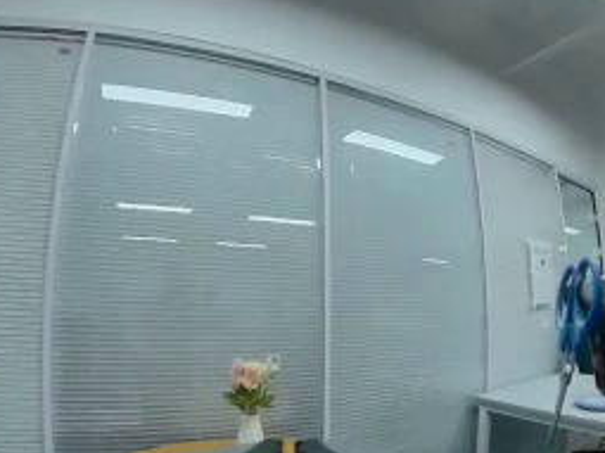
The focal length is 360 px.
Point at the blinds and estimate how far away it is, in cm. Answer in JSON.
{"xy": [179, 283], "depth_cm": 133.7}
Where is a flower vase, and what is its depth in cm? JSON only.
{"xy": [255, 387], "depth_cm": 87.9}
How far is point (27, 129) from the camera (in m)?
1.182
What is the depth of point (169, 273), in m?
1.327
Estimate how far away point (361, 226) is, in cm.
165.0
